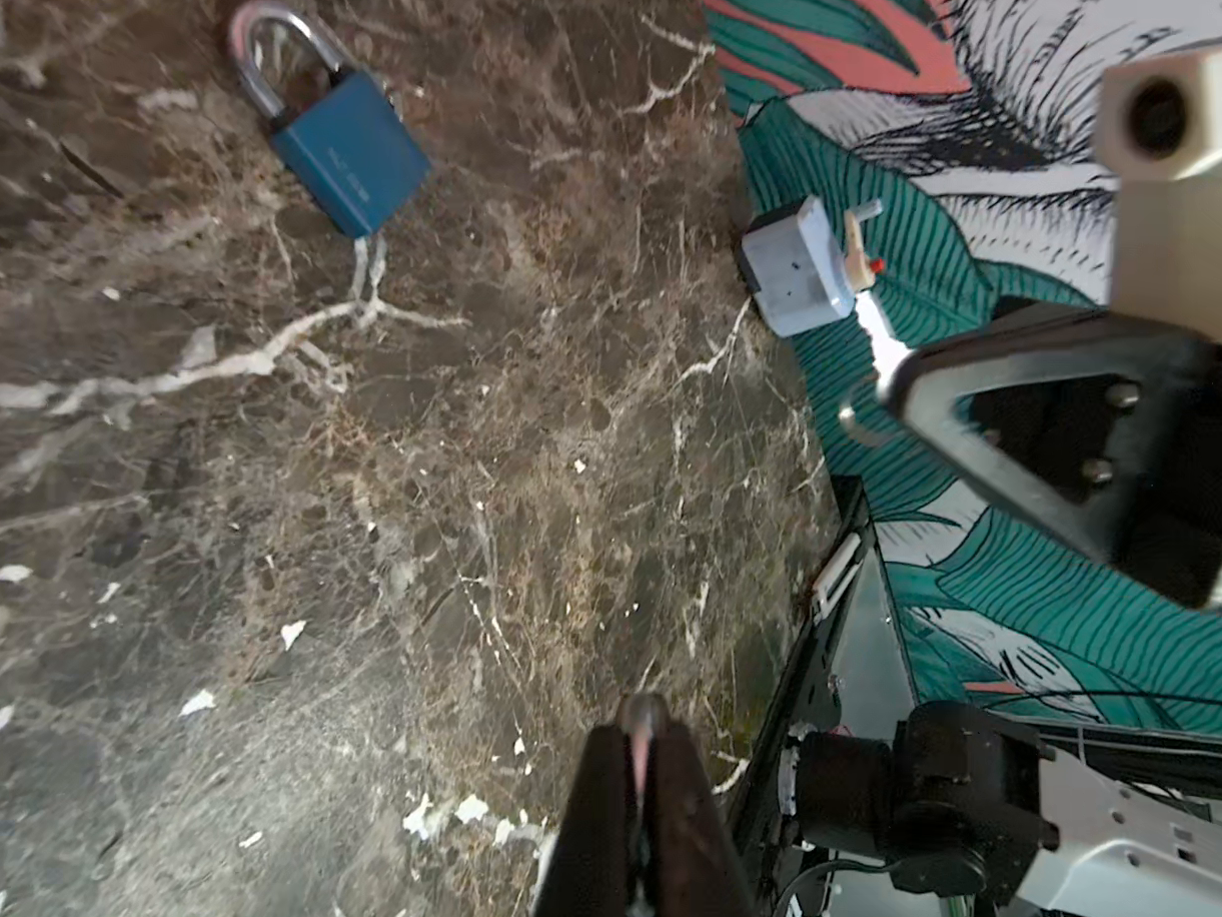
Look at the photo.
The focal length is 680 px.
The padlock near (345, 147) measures 41 mm across.
